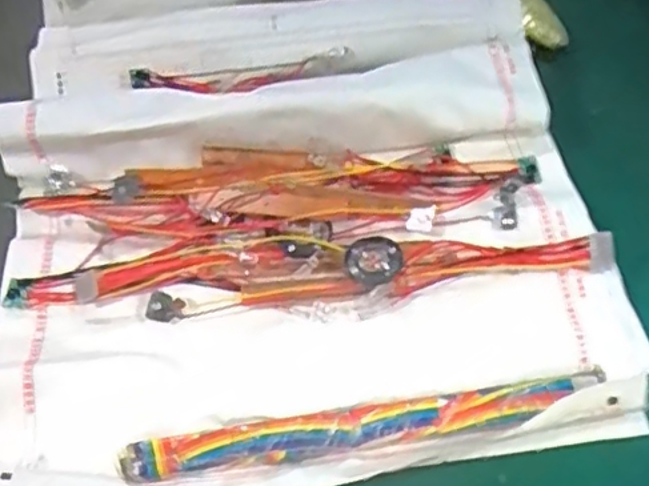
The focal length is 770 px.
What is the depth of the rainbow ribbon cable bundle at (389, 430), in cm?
33.2
